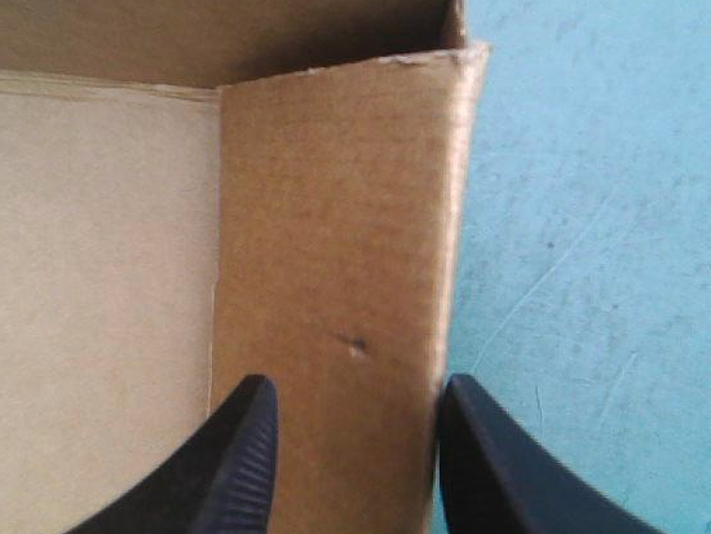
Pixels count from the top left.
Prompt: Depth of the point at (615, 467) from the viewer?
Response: About 23 cm

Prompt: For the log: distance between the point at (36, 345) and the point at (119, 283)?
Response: About 4 cm

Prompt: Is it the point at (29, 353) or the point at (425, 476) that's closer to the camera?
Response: The point at (425, 476)

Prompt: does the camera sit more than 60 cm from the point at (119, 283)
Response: No

